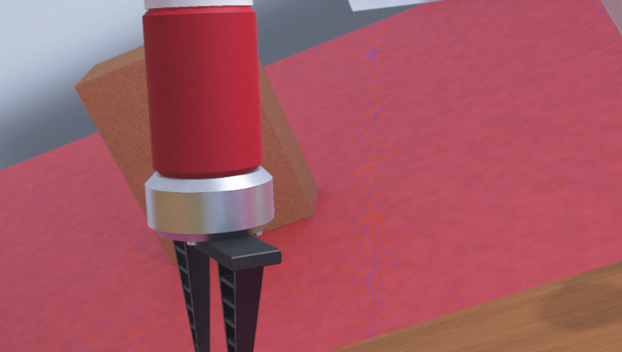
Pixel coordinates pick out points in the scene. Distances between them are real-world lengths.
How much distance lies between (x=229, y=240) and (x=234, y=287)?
22 millimetres

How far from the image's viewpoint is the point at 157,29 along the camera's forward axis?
0.36m

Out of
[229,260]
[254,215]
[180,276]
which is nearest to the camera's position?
[229,260]

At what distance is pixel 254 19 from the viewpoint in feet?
1.23

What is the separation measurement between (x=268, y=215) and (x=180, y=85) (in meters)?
0.07

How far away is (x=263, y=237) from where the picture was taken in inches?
120.39

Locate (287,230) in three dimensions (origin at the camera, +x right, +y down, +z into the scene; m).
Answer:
(-0.084, 0.192, 3.032)

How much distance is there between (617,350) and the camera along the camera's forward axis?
2.729 feet

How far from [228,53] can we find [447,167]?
104.04 inches

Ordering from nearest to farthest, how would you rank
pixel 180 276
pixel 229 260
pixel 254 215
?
pixel 229 260 → pixel 254 215 → pixel 180 276

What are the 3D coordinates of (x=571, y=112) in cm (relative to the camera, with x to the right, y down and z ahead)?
(88.8, -21.6, 293.9)

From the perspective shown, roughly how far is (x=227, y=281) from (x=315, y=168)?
3.08 metres

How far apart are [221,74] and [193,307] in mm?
123

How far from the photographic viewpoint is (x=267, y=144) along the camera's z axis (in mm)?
2941

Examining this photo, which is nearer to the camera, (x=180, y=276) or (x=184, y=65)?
(x=184, y=65)

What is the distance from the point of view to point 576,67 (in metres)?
3.27

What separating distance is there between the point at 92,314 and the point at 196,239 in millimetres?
2846

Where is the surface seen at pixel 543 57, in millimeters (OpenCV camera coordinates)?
(942, -481, 3503)

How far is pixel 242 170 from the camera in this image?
0.37m

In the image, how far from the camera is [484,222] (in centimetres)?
252.4

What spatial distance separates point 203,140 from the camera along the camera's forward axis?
36.2 centimetres

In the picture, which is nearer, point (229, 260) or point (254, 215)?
point (229, 260)
